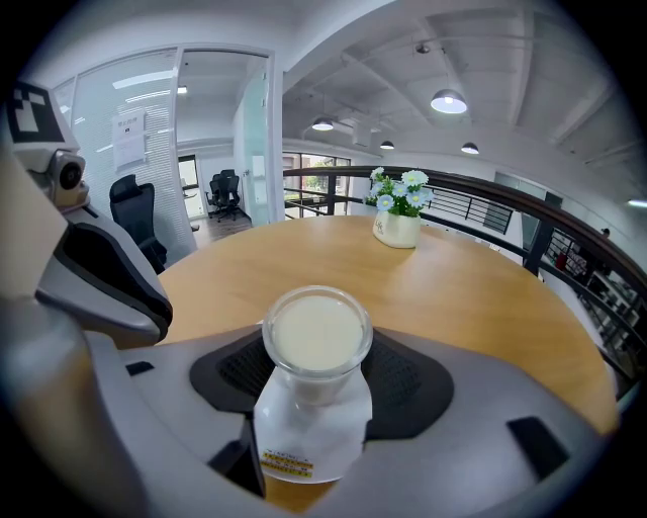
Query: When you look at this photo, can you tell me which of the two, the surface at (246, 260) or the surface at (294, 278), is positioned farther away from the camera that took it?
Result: In this photo, of the surface at (246, 260) and the surface at (294, 278), the more distant one is the surface at (246, 260).
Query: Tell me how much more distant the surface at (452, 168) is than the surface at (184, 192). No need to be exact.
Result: Behind the surface at (184, 192), at a greater camera distance, sits the surface at (452, 168), by 0.8 m.
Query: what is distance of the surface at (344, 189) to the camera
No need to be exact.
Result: From where the picture was taken, the surface at (344, 189) is about 5.4 m away.
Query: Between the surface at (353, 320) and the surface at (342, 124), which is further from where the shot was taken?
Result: Between the surface at (353, 320) and the surface at (342, 124), the one that lies farther from the camera is the surface at (342, 124).
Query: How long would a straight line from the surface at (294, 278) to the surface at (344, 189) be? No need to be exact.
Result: The distance separating the surface at (294, 278) and the surface at (344, 189) is roughly 5.8 m.
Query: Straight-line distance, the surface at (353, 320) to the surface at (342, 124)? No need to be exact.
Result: A string stretched from the surface at (353, 320) to the surface at (342, 124) would measure 5.1 m.
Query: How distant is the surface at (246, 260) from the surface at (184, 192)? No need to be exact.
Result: The Euclidean distance from the surface at (184, 192) to the surface at (246, 260) measures 4.9 m.
